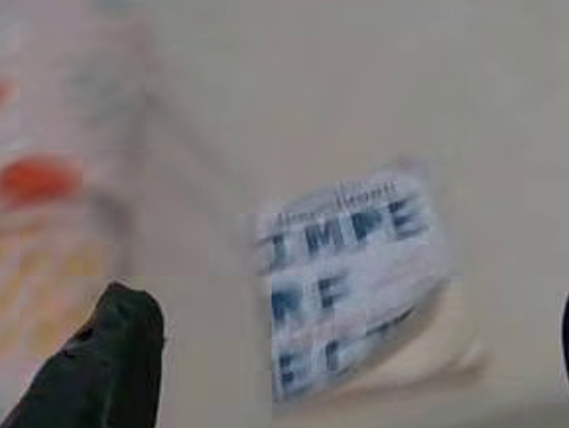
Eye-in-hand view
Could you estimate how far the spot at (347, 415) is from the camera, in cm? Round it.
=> 51 cm
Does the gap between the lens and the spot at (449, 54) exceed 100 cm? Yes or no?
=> No
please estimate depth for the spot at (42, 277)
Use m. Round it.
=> 0.46 m
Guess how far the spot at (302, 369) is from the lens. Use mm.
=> 534 mm
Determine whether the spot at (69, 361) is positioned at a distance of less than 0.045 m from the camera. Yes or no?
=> No
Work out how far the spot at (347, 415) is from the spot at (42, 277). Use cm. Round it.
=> 21 cm
